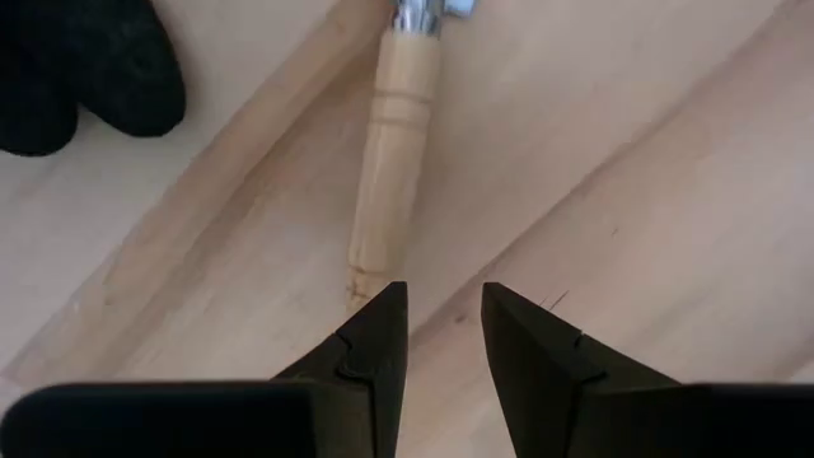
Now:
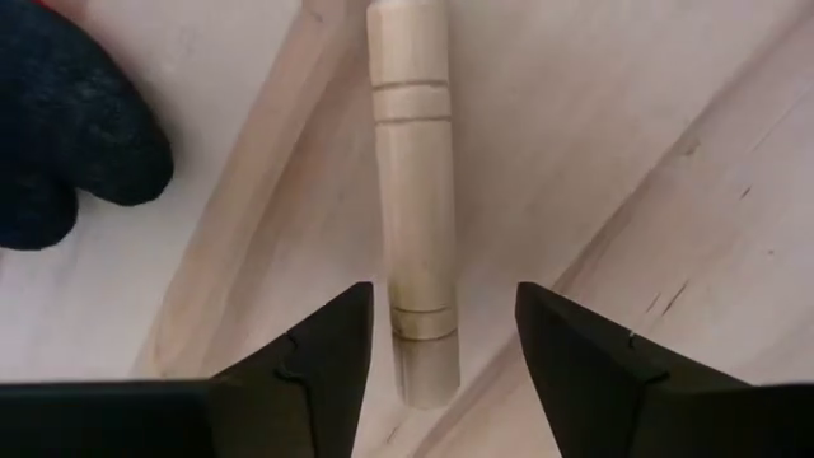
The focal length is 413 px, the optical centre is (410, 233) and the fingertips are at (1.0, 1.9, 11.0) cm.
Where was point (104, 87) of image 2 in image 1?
[145, 31]
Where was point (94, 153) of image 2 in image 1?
[120, 84]
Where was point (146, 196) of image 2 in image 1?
[156, 131]
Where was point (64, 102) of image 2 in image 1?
[104, 33]
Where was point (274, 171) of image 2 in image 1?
[269, 139]
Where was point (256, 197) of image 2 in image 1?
[247, 157]
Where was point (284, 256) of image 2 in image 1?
[258, 212]
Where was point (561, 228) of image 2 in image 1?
[486, 233]
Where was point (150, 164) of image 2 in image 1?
[167, 106]
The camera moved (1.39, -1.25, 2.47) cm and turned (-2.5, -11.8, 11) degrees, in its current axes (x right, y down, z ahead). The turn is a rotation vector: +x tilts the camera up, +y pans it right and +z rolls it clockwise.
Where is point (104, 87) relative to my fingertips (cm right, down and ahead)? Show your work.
Match in image 1: (145, 31)
Lens distortion: small
Corrected for the turn = (145, 31) rotated by (2.5, 11.8, -11) degrees = (218, 74)
Shift in x = 218 - 104 = 114 px
Pixels from centre = 218 - 410 = -192 px
Depth = (focal length * move right - pixels from centre * move ahead) / shift = (413 * 1.39 - (-192) * 2.47) / 114 = (574.07 - (-474.24)) / 114 = 1048.31 / 114 = 9.2 cm
Right of the camera = (x - centre x) * depth / focal length = (104 - 410) * 9.2 / 413 = -6.8 cm
Down from the camera = (y - centre y) * depth / focal length = (87 - 233) * 9.2 / 413 = -3.3 cm
From the fingertips = (right, down, depth) - fingertips = (-6.8, -3.3, 9.2) - (1.0, 1.9, 11.0) = (-7.8, -5.2, -1.8) cm
Between the fingers? no
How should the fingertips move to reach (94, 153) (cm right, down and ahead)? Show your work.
Match in image 1: (120, 84)
Lens distortion: small
Corrected for the turn = (120, 84) rotated by (2.5, 11.8, -11) degrees = (208, 127)
Shift in x = 208 - 94 = 114 px
Pixels from centre = 208 - 410 = -202 px
Depth = (focal length * move right - pixels from centre * move ahead) / shift = (413 * 1.39 - (-202) * 2.47) / 114 = (574.07 - (-498.94)) / 114 = 1073.01 / 114 = 9.4 cm
Right of the camera = (x - centre x) * depth / focal length = (94 - 410) * 9.4 / 413 = -7.2 cm
Down from the camera = (y - centre y) * depth / focal length = (153 - 233) * 9.4 / 413 = -1.8 cm
From the fingertips = (right, down, depth) - fingertips = (-7.2, -1.8, 9.4) - (1.0, 1.9, 11.0) = (-8.2, -3.7, -1.6) cm
Between the fingers? no
